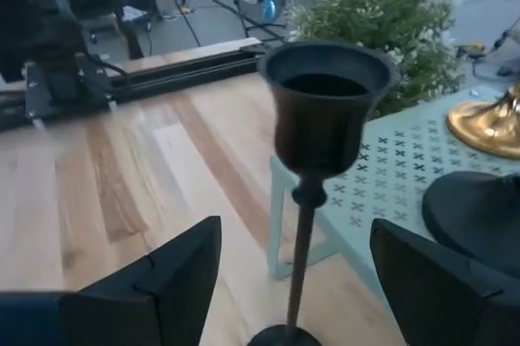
- Say the tall gold holder at pixel x=495, y=126 is blown leftward. Does it drift toward the edge or the middle of the image?
- The middle
- Suppose you stand behind the camera facing the same way. Which shoulder, left or right, is the black holder at pixel x=491, y=218 closer to?
- Right
